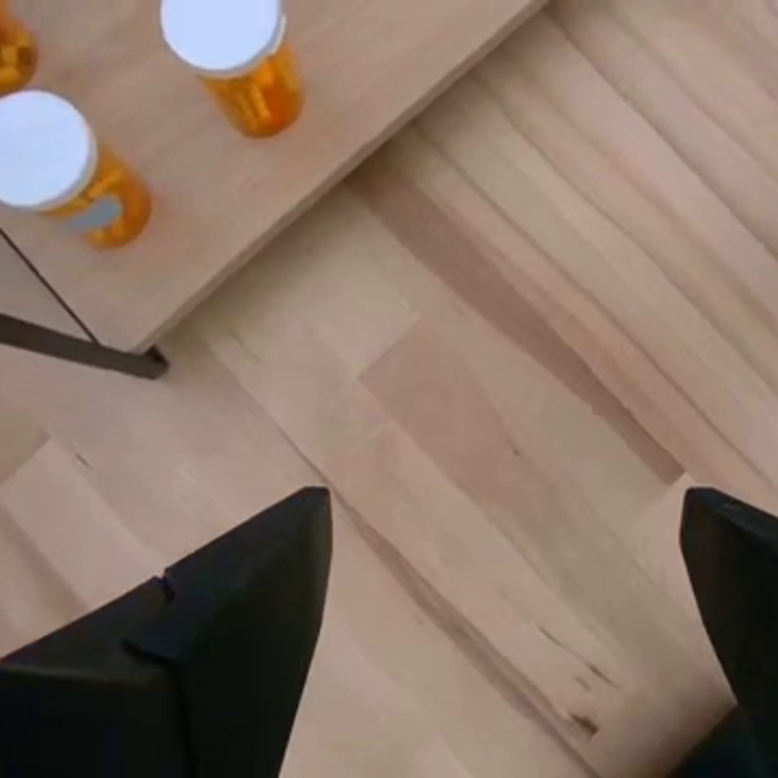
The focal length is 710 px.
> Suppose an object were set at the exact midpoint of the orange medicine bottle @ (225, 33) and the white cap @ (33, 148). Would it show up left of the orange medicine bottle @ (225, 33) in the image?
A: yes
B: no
A: yes
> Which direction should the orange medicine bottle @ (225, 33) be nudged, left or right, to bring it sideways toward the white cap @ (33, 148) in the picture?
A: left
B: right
A: left
